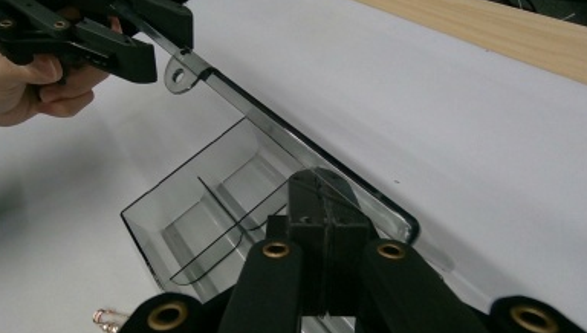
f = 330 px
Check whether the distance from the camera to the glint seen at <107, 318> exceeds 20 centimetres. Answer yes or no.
yes
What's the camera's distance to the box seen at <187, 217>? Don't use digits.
twenty-eight centimetres
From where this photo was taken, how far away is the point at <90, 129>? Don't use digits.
thirty-eight centimetres
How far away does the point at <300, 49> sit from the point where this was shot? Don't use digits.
thirty-eight centimetres
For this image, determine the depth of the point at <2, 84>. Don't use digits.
twenty-three centimetres
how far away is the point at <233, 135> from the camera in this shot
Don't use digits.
twenty-seven centimetres
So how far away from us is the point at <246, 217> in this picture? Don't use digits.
twenty-six centimetres
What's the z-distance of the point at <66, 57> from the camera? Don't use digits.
eighteen centimetres
